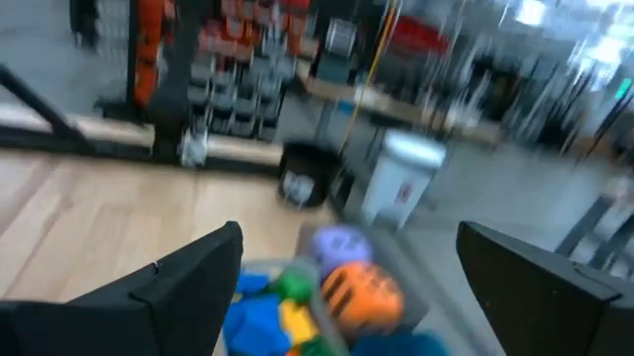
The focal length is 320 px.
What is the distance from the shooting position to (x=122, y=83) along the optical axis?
96.54 inches

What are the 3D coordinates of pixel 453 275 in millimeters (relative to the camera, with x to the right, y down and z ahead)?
(889, 625, 2108)

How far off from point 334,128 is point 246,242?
2792 millimetres

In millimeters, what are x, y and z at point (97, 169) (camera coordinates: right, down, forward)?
(-420, -22, 602)

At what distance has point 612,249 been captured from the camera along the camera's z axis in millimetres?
1920

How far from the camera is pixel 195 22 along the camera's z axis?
0.656 m

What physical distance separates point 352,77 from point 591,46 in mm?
3925

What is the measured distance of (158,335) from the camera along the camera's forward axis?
2.38 inches

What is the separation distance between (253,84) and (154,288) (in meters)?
2.334

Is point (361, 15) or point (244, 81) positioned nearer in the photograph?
point (244, 81)

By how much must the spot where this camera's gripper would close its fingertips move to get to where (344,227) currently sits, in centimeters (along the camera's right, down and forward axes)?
(3.2, 6.1, 43.1)

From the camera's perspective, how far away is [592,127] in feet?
15.534

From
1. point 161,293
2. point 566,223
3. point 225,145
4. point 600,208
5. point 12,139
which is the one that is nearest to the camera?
point 161,293

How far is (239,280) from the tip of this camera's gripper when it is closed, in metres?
0.303

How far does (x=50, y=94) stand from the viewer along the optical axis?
240.7 centimetres

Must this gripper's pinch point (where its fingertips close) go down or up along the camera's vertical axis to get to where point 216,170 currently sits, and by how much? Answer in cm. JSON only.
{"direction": "up", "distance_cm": 4.2}

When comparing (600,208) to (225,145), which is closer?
(225,145)

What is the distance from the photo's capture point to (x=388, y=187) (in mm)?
2250

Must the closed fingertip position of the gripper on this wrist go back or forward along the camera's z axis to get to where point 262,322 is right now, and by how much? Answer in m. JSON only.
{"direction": "forward", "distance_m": 0.220}

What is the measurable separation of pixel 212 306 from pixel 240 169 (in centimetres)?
66.5

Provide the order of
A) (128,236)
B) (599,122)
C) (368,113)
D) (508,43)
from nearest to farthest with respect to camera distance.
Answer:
1. (128,236)
2. (368,113)
3. (508,43)
4. (599,122)

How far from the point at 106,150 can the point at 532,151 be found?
559.1 centimetres

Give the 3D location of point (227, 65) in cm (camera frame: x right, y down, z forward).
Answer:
(-61.9, -78.1, 215.9)

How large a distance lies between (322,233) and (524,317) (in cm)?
42.9

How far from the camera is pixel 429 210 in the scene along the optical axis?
9.398 ft

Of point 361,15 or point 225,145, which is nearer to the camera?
point 225,145

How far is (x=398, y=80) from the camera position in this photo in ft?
9.084
